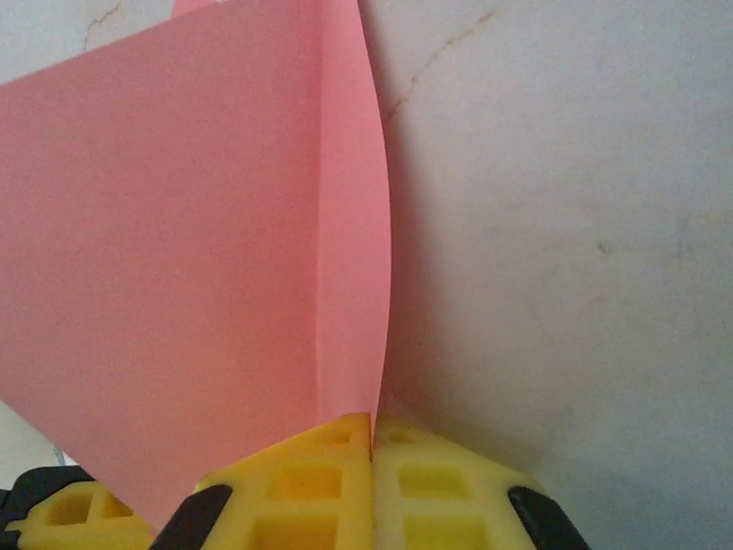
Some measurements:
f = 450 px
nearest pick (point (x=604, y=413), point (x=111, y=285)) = Point (x=604, y=413).
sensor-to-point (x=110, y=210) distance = 4 inches.
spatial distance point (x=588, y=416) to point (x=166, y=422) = 4 inches.
